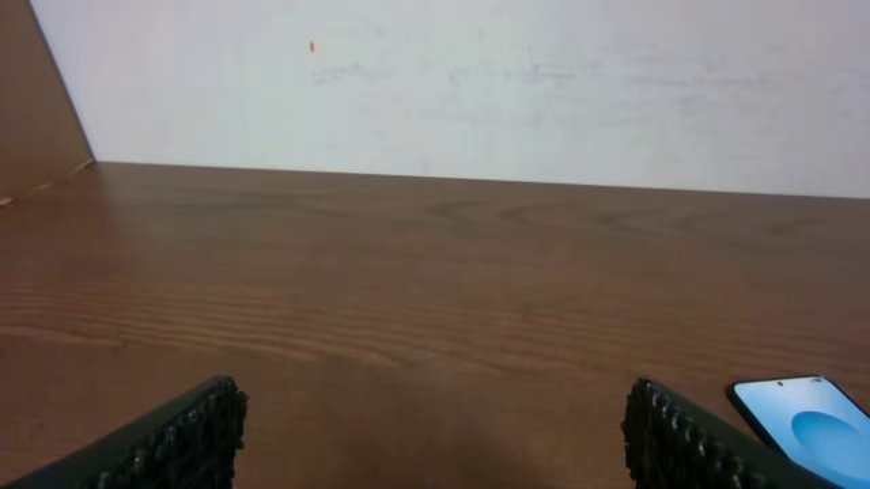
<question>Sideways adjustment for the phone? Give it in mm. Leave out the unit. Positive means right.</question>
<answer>+234</answer>
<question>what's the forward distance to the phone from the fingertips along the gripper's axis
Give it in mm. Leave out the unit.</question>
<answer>134</answer>
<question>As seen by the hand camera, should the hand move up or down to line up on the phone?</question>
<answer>down</answer>
